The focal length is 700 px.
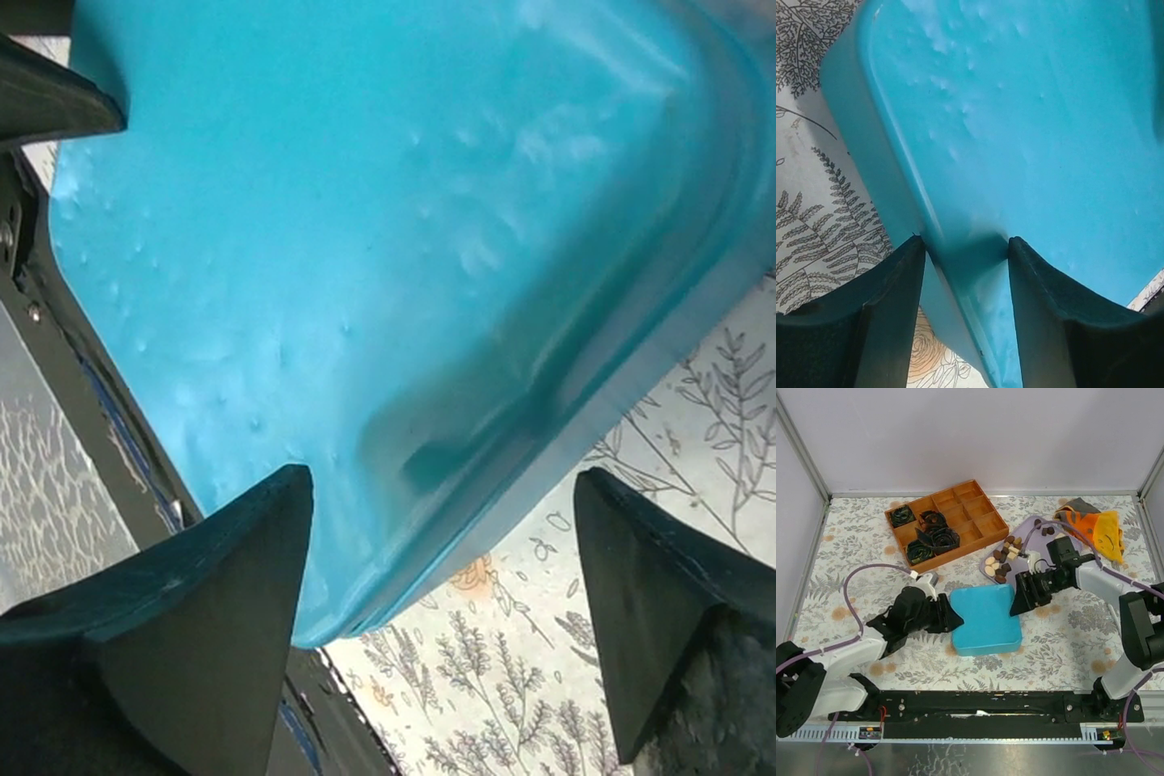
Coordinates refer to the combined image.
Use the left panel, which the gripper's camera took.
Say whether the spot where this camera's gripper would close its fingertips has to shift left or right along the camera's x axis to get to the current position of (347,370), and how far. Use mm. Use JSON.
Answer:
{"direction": "left", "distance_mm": 21}

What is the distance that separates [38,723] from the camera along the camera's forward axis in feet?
0.18

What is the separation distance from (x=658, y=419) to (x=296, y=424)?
9.3 cm

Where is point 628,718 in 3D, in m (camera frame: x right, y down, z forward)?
(0.035, 0.048, 0.099)

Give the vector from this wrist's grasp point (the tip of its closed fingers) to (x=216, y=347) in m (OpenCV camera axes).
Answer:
(-0.059, -0.031, 0.047)

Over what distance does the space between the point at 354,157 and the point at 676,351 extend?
8.3cm

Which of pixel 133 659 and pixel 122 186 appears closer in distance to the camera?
pixel 133 659

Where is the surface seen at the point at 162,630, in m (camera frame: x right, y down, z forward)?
(-0.022, 0.024, 0.071)

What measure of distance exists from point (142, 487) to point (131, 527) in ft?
0.14

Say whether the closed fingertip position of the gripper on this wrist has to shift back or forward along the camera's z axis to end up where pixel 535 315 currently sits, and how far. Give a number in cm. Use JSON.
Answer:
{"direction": "back", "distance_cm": 2.6}

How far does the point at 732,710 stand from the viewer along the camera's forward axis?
62 millimetres

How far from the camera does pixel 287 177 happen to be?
6.45 inches

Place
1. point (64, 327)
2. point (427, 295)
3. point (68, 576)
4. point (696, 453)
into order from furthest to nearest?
point (68, 576) → point (64, 327) → point (696, 453) → point (427, 295)

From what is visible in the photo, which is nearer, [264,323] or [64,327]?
[264,323]

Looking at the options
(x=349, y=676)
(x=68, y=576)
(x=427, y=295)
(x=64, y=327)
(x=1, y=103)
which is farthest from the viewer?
(x=68, y=576)

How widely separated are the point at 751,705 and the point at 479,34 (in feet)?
0.36

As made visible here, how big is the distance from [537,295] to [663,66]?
0.132 ft

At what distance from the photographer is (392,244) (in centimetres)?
14.4

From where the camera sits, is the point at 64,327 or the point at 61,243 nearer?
the point at 61,243

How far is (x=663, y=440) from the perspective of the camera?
0.18 meters

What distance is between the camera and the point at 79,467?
474 mm

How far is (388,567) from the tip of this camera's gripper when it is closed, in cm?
2.8

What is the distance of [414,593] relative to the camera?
0.18 meters

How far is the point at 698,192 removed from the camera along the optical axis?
0.341ft

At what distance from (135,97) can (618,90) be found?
0.15 metres

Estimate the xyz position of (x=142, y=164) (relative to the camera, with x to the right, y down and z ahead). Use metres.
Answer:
(-0.069, -0.063, 0.205)

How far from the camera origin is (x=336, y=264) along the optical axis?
0.16m
